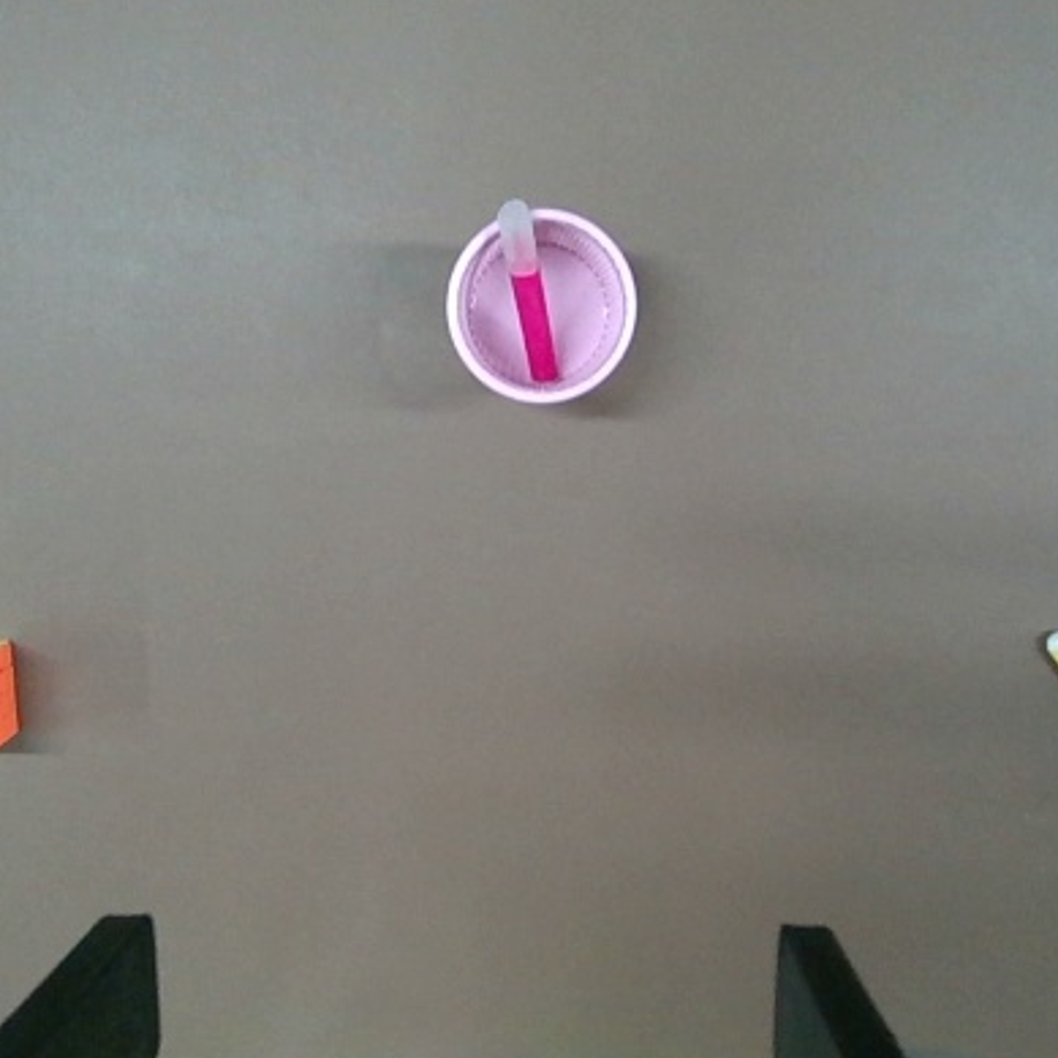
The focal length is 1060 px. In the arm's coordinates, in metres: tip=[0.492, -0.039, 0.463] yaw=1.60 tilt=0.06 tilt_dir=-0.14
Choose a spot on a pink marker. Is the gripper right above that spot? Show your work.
Pink marker: at (515, 216)
Spot straight below the gripper: (524, 576)
Gap right in the picture ≈ 0.001 m
Gap up in the picture ≈ 0.183 m
Picture right, in the arm's axes = (cos(yaw), sin(yaw)) = (cos(1.60), sin(1.60)) = (-0.029, 1.000)
Picture up, in the arm's axes = (-sin(yaw), cos(yaw)) = (-1.000, -0.029)
Move = gap right × picture right + gap up × picture up = 0.001 × (-0.029, 1.000) + 0.183 × (-1.000, -0.029) = (-0.183, -0.004) m
Goal = tip + move = (0.492, -0.039) + (-0.183, -0.004) = (0.309, -0.043) m
Distance to move = √((-0.183)² + (-0.004)²) = 0.183 m
Lined up (within 0.02 m)? 0.183 ≥ 0.02, so no
